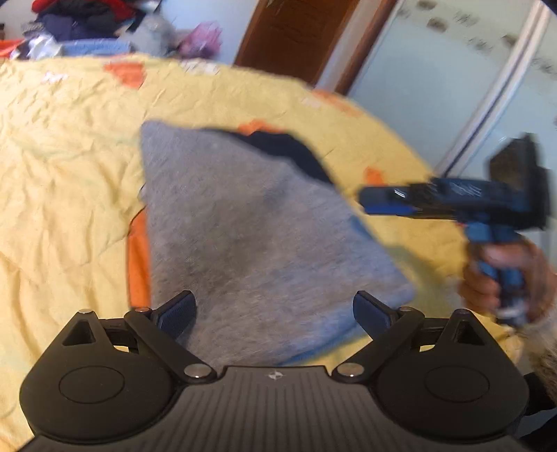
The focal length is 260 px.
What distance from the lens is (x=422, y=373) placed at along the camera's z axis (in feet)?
0.168

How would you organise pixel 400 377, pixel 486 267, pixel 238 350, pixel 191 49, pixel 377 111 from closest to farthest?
pixel 400 377, pixel 238 350, pixel 486 267, pixel 377 111, pixel 191 49

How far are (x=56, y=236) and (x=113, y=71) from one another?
0.414m

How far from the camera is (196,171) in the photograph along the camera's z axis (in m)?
0.191

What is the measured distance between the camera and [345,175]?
394 millimetres

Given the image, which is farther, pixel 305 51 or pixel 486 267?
pixel 305 51

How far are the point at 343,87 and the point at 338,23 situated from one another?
127.2cm

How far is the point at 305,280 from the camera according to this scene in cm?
19.8

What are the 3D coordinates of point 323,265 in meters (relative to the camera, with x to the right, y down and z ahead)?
(0.041, 0.029, 0.212)

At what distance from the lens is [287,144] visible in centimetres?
30.8

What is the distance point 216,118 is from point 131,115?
5.33 inches

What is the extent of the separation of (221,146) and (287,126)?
25.1 cm

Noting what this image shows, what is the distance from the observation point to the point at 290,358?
0.503 feet

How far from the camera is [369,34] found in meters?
1.066

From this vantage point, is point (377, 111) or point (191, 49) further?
point (191, 49)

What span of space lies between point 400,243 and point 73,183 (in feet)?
1.282

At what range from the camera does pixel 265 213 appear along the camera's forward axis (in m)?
0.206

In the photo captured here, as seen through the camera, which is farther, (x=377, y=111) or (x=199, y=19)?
(x=199, y=19)

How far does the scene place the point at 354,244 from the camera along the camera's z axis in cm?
23.0

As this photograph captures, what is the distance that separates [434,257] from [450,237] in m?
0.118

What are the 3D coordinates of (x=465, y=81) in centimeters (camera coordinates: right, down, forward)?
(79.2, -61.6, 72.3)

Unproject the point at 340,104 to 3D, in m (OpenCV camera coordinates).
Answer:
(0.206, -0.387, 0.717)

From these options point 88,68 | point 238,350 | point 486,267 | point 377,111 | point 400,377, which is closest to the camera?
point 400,377
